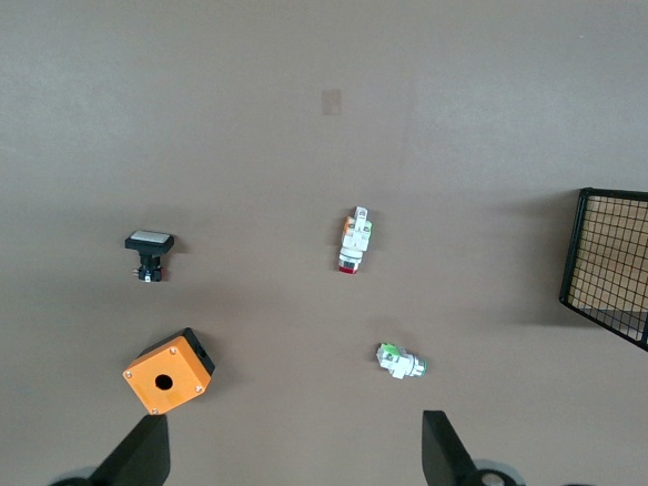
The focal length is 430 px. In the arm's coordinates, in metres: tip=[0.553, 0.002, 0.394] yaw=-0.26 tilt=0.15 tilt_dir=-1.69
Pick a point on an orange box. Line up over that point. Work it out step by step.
Orange box: pixel (172, 372)
Spot straight below the gripper: (310, 236)
Gap right in the image ≈ -0.171 m
Gap up in the image ≈ -0.152 m
Image right, in the arm's axes = (cos(yaw), sin(yaw)) = (cos(-0.26), sin(-0.26)) = (0.966, -0.257)
Image up, in the arm's axes = (-sin(yaw), cos(yaw)) = (0.257, 0.966)
Move = gap right * image right + gap up * image up = -0.171 * (0.966, -0.257) + (-0.152) * (0.257, 0.966) = (-0.204, -0.103) m
New position = tip + move = (0.553, 0.002) + (-0.204, -0.103) = (0.349, -0.101) m
Length of the move = sqrt((-0.204)^2 + (-0.103)^2) = 0.229 m
Lined up before the move (within 0.02 m)? 0.229 >= 0.02, so no
